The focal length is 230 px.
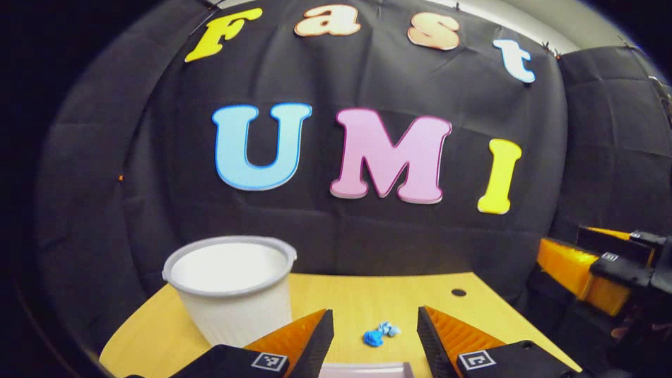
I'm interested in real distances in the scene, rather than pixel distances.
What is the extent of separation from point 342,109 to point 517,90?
65.0cm

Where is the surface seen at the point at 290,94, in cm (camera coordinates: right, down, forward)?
(-14.3, -32.1, 61.5)

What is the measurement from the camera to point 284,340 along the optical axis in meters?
0.09

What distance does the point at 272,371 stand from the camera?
57 mm

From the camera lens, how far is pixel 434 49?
1.888ft

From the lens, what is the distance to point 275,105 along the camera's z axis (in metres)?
0.61

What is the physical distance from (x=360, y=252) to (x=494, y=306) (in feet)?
1.60

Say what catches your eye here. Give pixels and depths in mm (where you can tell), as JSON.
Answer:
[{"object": "white garbage bin", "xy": [231, 286]}, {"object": "wooden desktop", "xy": [408, 295], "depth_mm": 584}]

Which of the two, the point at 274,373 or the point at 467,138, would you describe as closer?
the point at 274,373

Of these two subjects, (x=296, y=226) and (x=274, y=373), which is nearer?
(x=274, y=373)

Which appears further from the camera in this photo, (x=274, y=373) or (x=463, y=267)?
(x=463, y=267)

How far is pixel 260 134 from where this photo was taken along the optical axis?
2.079 feet

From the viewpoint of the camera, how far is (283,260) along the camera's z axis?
0.36 meters

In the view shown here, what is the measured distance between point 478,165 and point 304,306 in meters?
0.71

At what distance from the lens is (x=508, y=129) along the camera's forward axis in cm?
58.6

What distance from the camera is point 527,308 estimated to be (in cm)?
60.7

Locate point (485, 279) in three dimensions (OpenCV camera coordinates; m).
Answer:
(0.610, 0.417, 0.713)

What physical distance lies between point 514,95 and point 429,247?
712mm
